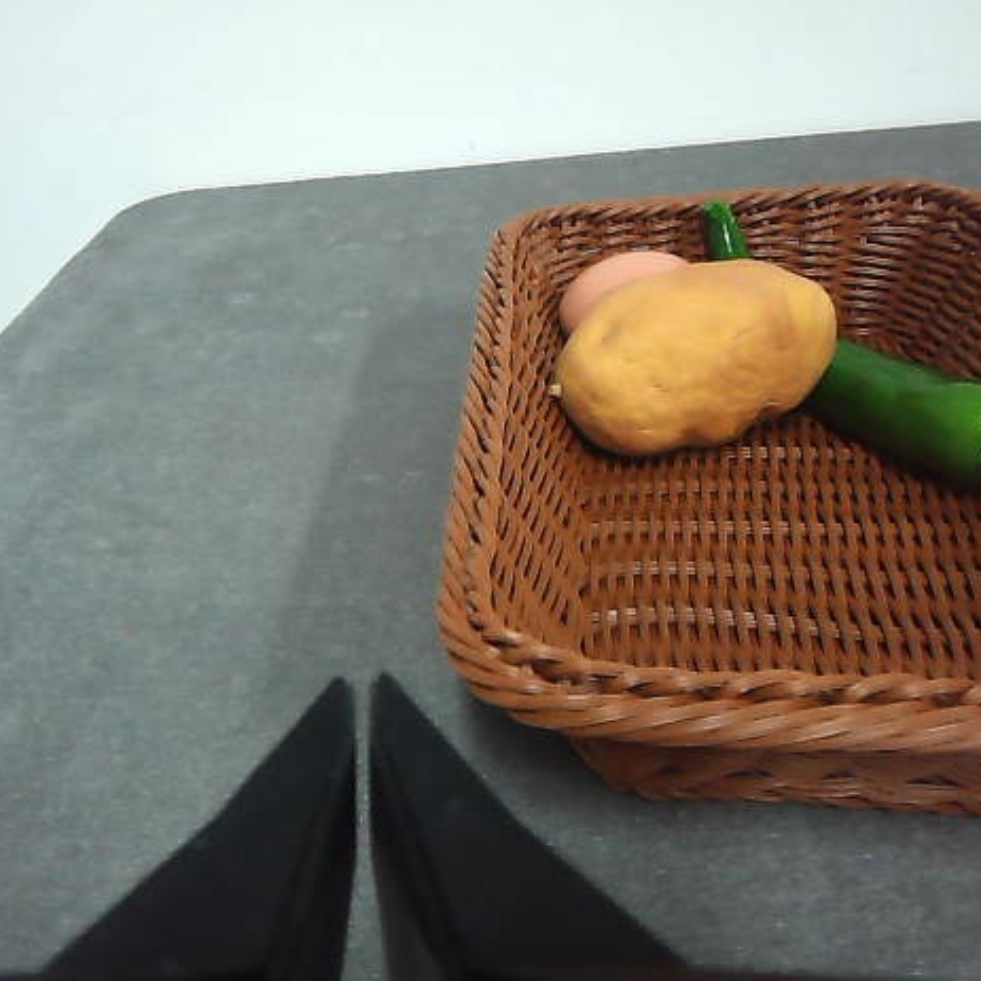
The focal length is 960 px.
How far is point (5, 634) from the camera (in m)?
0.32
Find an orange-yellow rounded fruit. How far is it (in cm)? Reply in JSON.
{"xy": [696, 354], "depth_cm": 31.1}
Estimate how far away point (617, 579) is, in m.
0.29
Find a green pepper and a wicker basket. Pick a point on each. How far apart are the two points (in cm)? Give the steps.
Green pepper: pixel (910, 405), depth ≈ 30.7 cm
Wicker basket: pixel (518, 664), depth ≈ 20.2 cm
Gap in the image plane ≈ 15.4 cm
Depth gap = 30.7 - 20.2 = 10.5 cm
Distance = sqrt(gap in the image plane^2 + depth gap^2) = sqrt(15.4^2 + 10.5^2) = 18.6 cm
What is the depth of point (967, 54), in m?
0.63
